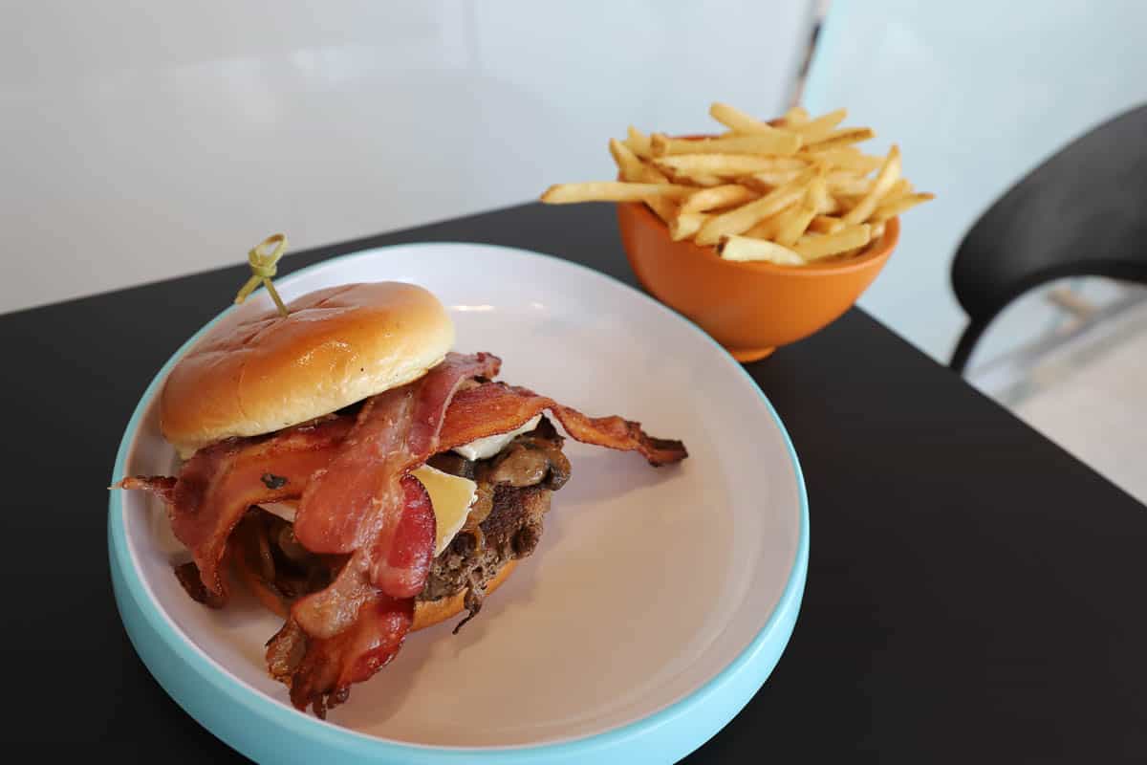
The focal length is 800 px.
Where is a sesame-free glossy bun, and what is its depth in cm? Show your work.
Pixel: (302, 362)
Endpoints: (160, 413), (443, 312)
Size in the image = √((443 - 160)² + (413 - 312)²) = 300 px
Real size ≈ 10.2 cm
Distance = focal length · real size / size in the image = 800 · 10.2 / 300 = 27.2 cm
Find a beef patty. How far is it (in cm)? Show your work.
Pixel: (459, 561)
Endpoints: (190, 592), (562, 485)
Size in the image = √((562 - 190)² + (592 - 485)²) = 387 px
Real size ≈ 13.5 cm
Distance = focal length · real size / size in the image = 800 · 13.5 / 387 = 27.9 cm
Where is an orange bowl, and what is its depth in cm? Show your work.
Pixel: (746, 287)
Endpoints: (631, 264), (854, 300)
Size in the image = √((854 - 631)² + (300 - 264)²) = 226 px
Real size ≈ 10.3 cm
Distance = focal length · real size / size in the image = 800 · 10.3 / 226 = 36.5 cm
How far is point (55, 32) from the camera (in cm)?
49.8
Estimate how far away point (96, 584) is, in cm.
27.6
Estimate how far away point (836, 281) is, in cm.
34.6
